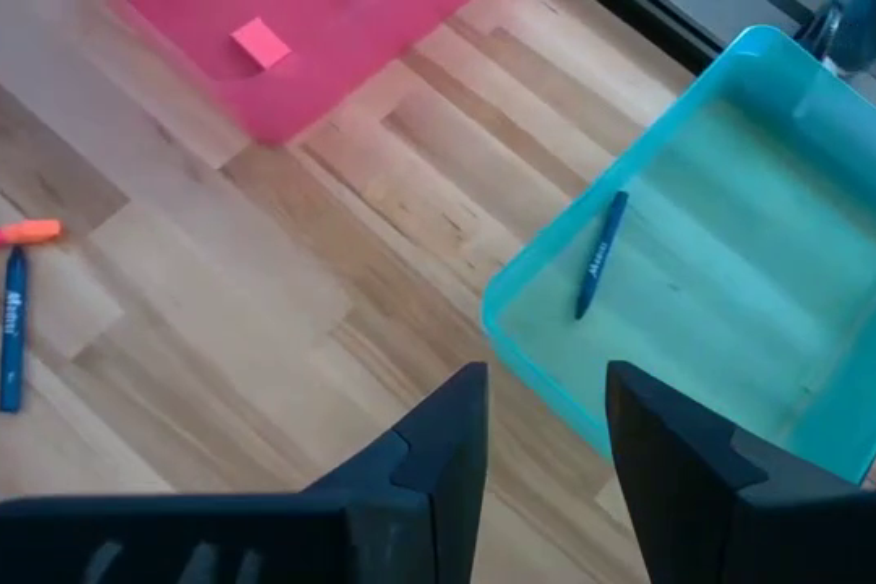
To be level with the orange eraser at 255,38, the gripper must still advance 27.2 cm.
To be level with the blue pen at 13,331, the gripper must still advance 14.7 cm.
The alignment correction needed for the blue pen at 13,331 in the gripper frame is 26.5 cm left and 5.7 cm down.
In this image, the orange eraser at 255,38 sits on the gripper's left.
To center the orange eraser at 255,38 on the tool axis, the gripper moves 17.1 cm left and 9.1 cm up.
